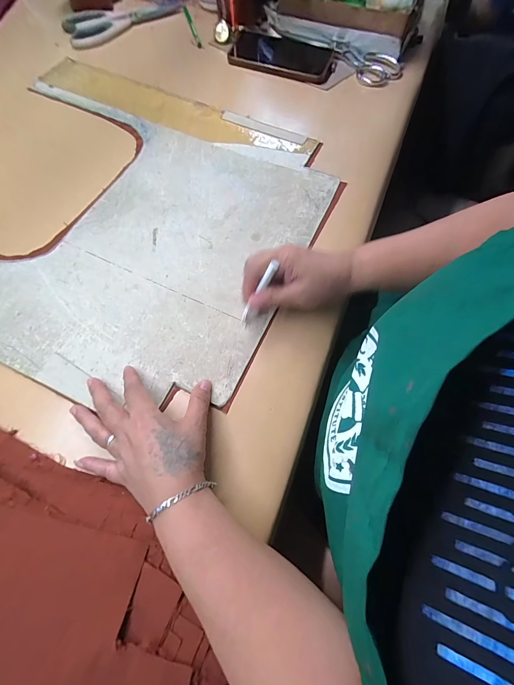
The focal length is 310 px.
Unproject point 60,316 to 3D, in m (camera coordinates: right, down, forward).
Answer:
(-0.215, -0.028, 0.342)

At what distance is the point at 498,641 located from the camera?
0.354 ft

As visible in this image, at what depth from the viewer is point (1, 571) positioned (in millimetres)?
234

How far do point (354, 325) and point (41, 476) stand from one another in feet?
1.29

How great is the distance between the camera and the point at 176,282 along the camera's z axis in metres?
0.36

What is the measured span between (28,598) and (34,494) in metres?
0.07

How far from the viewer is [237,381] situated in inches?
12.60

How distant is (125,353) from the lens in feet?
1.08

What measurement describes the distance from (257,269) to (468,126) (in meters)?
0.70

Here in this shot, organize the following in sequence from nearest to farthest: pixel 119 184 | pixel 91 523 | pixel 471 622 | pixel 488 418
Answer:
pixel 471 622, pixel 488 418, pixel 91 523, pixel 119 184

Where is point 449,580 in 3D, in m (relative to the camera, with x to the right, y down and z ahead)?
(0.077, 0.096, 0.125)

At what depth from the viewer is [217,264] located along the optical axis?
1.228 ft

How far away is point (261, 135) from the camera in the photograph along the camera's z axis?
46.0cm

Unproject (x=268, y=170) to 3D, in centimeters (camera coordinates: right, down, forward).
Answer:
(1.6, -24.0, 43.4)

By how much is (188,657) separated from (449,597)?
8.10 inches

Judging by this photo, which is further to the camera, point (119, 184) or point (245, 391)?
point (119, 184)

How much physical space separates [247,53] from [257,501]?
74.4cm

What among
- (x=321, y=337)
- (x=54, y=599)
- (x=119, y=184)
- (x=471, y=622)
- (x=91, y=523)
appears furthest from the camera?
(x=119, y=184)

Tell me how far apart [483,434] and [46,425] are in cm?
34.7

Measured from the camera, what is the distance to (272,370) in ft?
1.06

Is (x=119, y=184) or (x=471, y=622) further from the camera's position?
(x=119, y=184)

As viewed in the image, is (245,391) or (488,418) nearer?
(488,418)

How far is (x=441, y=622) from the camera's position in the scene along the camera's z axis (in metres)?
0.12
